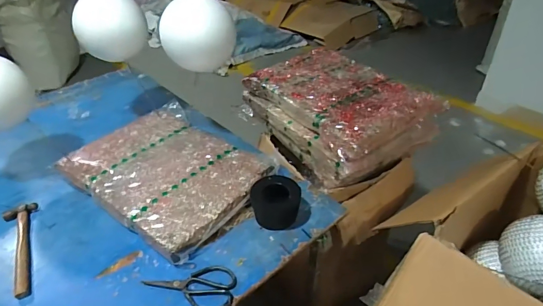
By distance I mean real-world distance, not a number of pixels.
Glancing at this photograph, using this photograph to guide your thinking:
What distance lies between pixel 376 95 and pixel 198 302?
0.762 m

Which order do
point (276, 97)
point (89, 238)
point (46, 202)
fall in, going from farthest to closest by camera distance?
point (276, 97) → point (46, 202) → point (89, 238)

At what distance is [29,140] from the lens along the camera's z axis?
123.5 cm

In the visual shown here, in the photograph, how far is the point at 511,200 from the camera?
1.250 metres

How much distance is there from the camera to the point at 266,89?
3.989ft

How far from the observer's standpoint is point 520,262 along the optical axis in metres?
0.967

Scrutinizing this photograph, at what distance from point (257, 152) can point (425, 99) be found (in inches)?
20.32

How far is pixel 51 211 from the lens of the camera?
95.2 cm

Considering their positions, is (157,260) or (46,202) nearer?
(157,260)

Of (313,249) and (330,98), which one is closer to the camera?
(313,249)

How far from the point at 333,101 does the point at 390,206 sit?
15.15 inches

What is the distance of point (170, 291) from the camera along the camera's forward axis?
0.744m

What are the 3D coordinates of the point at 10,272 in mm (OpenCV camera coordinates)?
(-569, 260, 800)

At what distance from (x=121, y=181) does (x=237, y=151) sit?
314 mm

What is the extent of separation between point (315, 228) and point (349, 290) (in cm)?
65.4

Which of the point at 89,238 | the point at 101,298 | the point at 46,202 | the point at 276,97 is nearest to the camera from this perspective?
the point at 101,298

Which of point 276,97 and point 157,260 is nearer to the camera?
point 157,260

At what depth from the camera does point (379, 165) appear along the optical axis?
108.3 centimetres

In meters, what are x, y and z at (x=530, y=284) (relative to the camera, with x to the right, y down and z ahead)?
(0.672, 0.341, 0.953)

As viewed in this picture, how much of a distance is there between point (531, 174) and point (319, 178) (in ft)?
2.244

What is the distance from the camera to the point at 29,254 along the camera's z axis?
837 millimetres

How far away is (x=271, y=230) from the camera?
2.840ft

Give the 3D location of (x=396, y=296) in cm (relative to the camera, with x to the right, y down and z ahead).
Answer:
(27.3, 31.4, 80.5)
